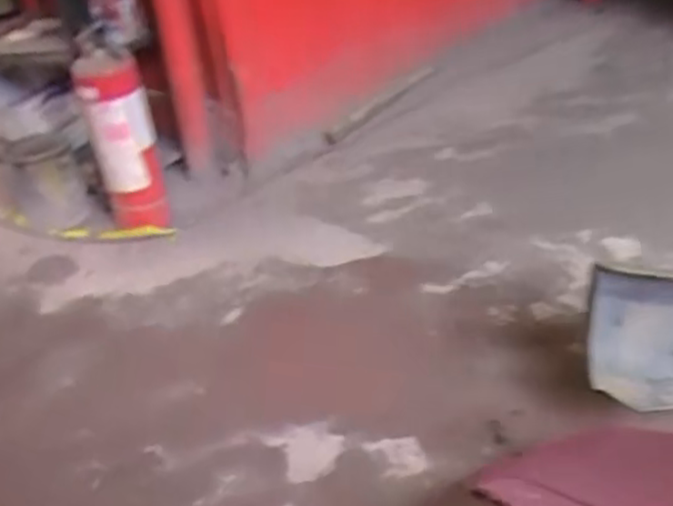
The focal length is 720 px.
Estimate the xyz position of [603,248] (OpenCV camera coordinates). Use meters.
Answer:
(0.547, -0.008, 1.475)

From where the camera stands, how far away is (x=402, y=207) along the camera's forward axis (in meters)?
1.647

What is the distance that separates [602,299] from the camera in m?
1.018

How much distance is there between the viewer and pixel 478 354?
4.185ft

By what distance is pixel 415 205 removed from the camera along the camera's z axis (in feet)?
5.376

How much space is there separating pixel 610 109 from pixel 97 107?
4.345 feet

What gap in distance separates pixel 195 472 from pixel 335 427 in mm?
228

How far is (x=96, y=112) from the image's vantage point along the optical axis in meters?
1.542

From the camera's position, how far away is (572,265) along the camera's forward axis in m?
1.482

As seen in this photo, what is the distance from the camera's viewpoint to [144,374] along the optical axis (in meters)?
1.362

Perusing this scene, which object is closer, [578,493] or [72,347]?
[578,493]

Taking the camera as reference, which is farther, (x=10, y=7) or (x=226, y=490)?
(x=10, y=7)

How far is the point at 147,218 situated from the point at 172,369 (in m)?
0.491

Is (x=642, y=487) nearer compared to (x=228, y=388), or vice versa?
(x=642, y=487)

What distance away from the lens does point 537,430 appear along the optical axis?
3.573 ft

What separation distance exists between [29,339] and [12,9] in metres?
1.147

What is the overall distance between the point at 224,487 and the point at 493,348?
524 mm

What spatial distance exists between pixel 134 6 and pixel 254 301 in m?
0.800

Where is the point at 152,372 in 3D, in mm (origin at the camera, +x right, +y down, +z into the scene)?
(-347, 226, 1358)

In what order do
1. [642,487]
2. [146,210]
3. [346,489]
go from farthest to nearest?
[146,210] → [346,489] → [642,487]

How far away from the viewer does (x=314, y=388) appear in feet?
4.156

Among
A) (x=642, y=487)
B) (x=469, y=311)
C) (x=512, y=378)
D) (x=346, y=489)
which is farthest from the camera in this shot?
(x=469, y=311)

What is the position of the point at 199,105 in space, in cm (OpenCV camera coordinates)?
(-34.7, -37.4, 182.3)
